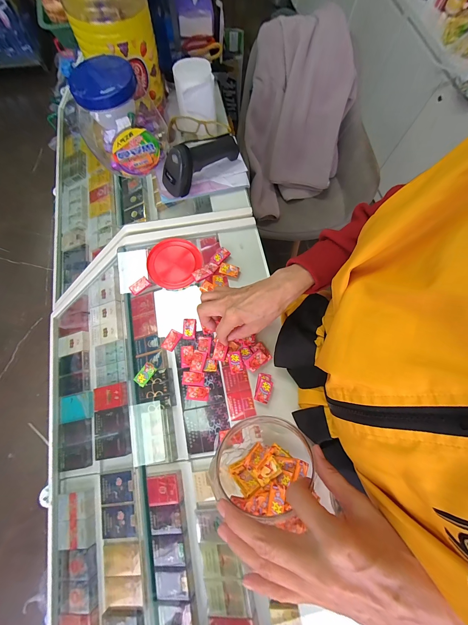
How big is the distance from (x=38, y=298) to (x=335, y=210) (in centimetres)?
155.0

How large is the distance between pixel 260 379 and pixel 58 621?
684 mm

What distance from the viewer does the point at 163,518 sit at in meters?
0.508

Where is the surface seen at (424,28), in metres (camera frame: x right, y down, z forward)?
(0.814, -1.216, 1.048)

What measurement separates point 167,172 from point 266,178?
25.04 inches

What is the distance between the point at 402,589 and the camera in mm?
168

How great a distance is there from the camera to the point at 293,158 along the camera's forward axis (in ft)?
3.190

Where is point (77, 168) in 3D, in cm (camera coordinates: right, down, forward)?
(-54.8, -50.2, 85.4)

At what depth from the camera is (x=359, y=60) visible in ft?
3.640

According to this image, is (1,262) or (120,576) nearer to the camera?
(120,576)

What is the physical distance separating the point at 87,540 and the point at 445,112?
1750 millimetres

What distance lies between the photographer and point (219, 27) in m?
0.844

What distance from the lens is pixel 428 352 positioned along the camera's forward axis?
0.159m

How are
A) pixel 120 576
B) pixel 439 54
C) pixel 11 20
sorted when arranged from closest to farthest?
1. pixel 120 576
2. pixel 439 54
3. pixel 11 20

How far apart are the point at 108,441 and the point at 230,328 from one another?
0.465m

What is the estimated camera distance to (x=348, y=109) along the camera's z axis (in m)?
0.877

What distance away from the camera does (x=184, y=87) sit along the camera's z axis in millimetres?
485

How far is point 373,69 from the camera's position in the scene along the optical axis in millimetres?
1081

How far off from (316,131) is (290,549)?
1171 millimetres

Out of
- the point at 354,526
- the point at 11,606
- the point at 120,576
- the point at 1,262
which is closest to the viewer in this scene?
the point at 354,526

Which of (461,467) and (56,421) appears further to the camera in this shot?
(56,421)

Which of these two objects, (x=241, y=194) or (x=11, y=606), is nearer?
(x=241, y=194)

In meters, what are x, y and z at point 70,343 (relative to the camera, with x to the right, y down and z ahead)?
(-0.452, 0.086, 0.677)
